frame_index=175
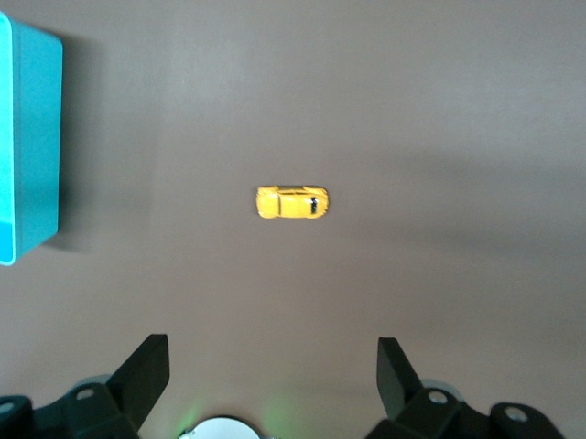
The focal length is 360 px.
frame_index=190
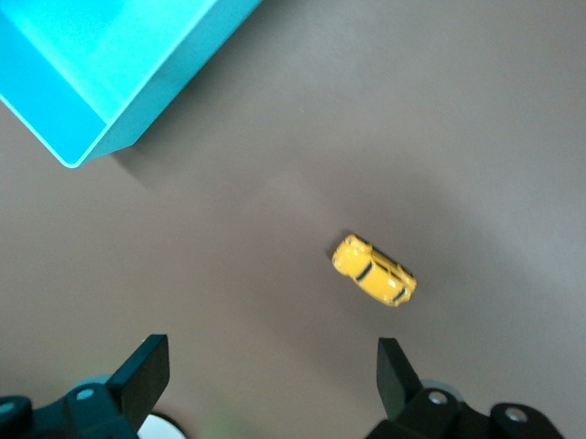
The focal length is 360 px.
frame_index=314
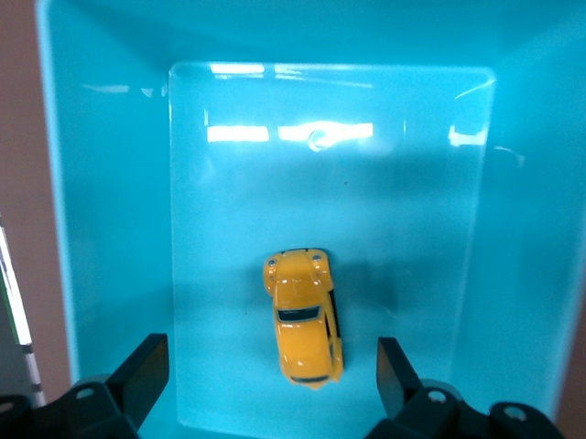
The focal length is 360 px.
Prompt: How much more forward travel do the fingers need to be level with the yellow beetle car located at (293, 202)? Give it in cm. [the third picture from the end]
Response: 36.8

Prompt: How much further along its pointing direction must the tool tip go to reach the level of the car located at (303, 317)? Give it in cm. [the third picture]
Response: 7.3

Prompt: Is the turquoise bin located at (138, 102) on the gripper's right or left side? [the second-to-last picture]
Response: left

